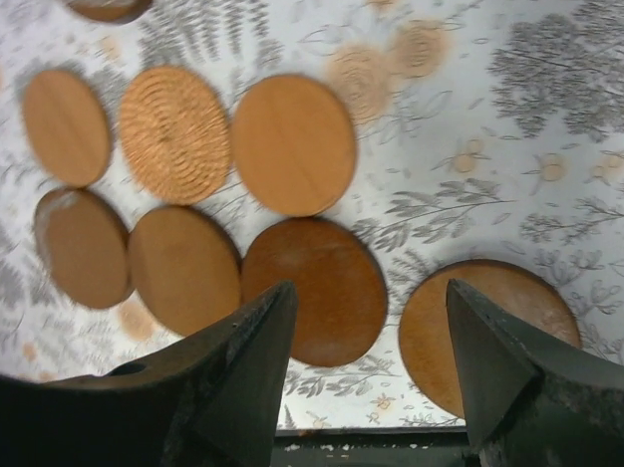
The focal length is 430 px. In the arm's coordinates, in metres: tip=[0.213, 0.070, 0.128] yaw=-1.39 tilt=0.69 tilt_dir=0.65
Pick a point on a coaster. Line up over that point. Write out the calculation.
Coaster: pixel (305, 250)
Going straight down, the gripper lands at: (444, 214)
Gap right in the picture ≈ -0.089 m
Gap up in the picture ≈ -0.029 m
Picture right, in the arm's axes = (cos(yaw), sin(yaw)) = (cos(-1.39), sin(-1.39)) = (0.180, -0.984)
Picture up, in the arm's axes = (-sin(yaw), cos(yaw)) = (0.984, 0.180)
Move = gap right * picture right + gap up * picture up = -0.089 * (0.180, -0.984) + (-0.029) * (0.984, 0.180) = (-0.045, 0.082) m
Goal = tip + move = (0.213, 0.070) + (-0.045, 0.082) = (0.168, 0.152) m
Distance to move = sqrt((-0.045)^2 + 0.082^2) = 0.094 m
Already lined up (within 0.02 m)? 0.094 >= 0.02, so no
